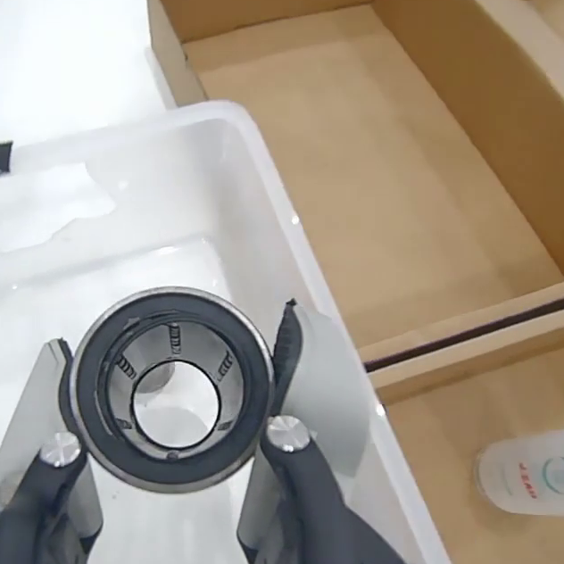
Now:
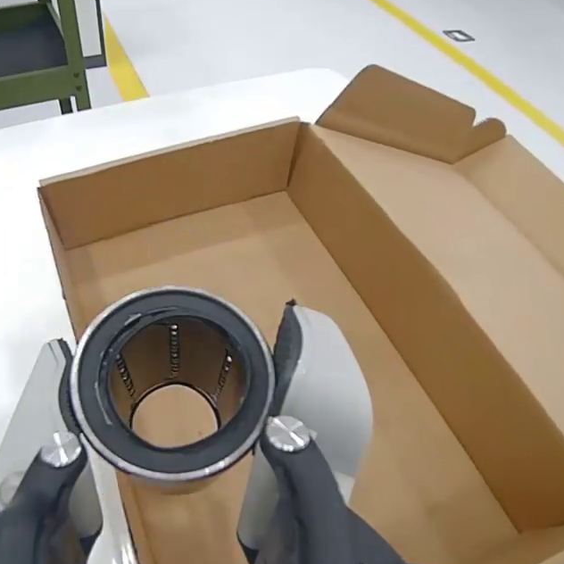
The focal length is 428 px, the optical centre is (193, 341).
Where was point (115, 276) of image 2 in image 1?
[209, 73]
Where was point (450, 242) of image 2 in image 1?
[534, 42]
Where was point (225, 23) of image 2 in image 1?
out of view
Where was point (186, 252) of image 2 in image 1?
[275, 54]
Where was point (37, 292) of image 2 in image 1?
[133, 87]
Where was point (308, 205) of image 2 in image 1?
[394, 15]
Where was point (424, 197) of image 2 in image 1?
[509, 8]
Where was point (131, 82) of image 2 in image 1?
out of view
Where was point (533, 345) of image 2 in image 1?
out of view
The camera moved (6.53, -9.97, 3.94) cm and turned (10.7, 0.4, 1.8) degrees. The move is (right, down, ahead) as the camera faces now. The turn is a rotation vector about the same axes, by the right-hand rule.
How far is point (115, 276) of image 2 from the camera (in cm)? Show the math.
In image 1: (209, 73)
Lens distortion: too large to triangulate
Depth by eye ~ 33.0 cm
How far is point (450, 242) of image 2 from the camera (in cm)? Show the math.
In image 1: (534, 42)
Lens distortion: too large to triangulate
Depth by eye ~ 27.9 cm
